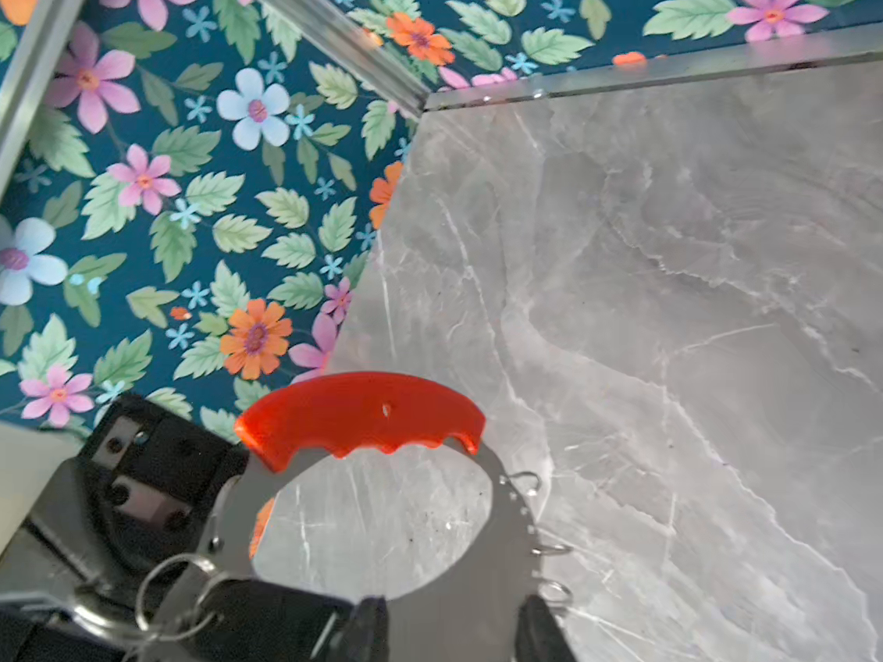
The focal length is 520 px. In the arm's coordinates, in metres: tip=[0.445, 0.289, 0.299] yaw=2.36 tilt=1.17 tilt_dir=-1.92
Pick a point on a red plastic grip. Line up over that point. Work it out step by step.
Red plastic grip: pixel (341, 414)
Where the gripper would land: (826, 635)
Error right in the picture ≈ -0.050 m
Error up in the picture ≈ 0.052 m
Picture right, in the arm's axes = (cos(yaw), sin(yaw)) = (cos(2.36), sin(2.36)) = (-0.710, 0.704)
Picture up, in the arm's axes = (-sin(yaw), cos(yaw)) = (-0.704, -0.710)
Move = error right × picture right + error up × picture up = -0.050 × (-0.710, 0.704) + 0.052 × (-0.704, -0.710) = (-0.001, -0.072) m
Target = tip + move = (0.445, 0.289) + (-0.001, -0.072) = (0.444, 0.217) m
Distance to move = √((-0.001)² + (-0.072)²) = 0.072 m
Lined up before moving (within 0.02 m)? 0.072 ≥ 0.02, so no
